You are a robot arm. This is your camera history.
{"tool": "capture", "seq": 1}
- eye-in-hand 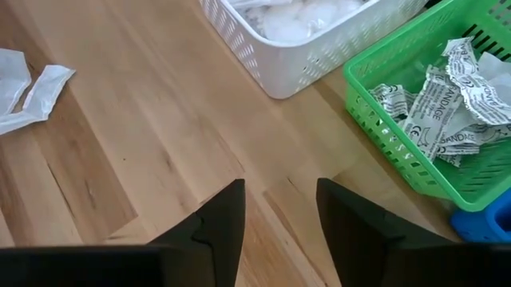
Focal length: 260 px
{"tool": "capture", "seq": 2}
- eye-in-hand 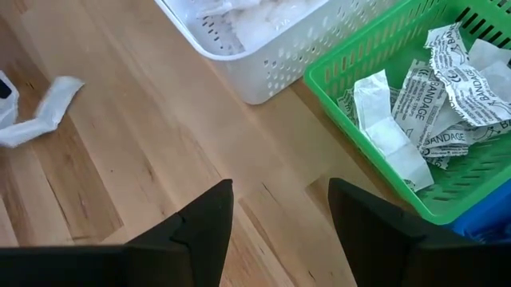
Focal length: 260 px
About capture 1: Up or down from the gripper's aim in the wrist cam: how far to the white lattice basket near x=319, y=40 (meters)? up 0.059 metres
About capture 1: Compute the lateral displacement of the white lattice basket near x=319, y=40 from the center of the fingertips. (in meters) right 0.023 metres
